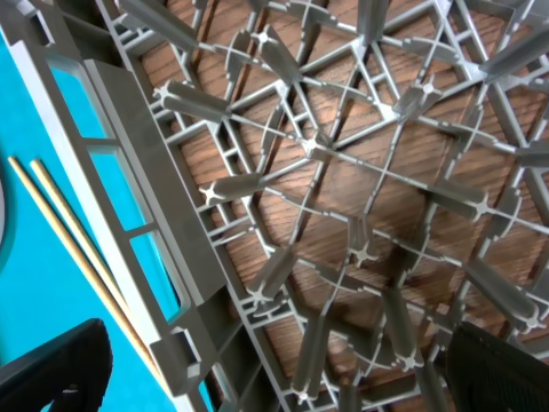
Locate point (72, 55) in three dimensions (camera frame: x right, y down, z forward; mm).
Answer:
(-113, -84, 207)

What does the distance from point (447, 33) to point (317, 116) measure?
0.088 meters

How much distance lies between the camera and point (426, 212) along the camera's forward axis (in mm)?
231

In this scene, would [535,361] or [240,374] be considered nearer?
[535,361]

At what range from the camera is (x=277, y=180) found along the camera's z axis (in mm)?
252

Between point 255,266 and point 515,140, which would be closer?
point 515,140

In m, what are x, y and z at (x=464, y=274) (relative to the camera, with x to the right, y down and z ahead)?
(0.117, 0.042, 0.227)

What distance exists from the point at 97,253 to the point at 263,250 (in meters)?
0.134

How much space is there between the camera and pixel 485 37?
21.7 centimetres

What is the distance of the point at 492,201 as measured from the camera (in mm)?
230

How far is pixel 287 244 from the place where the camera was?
10.09 inches

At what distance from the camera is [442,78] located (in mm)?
225

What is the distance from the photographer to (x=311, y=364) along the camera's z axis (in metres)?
0.193

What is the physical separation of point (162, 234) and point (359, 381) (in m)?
0.168

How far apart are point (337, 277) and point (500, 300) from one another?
0.324ft

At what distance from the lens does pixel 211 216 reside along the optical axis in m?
0.264

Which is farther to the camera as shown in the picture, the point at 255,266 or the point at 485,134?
the point at 255,266
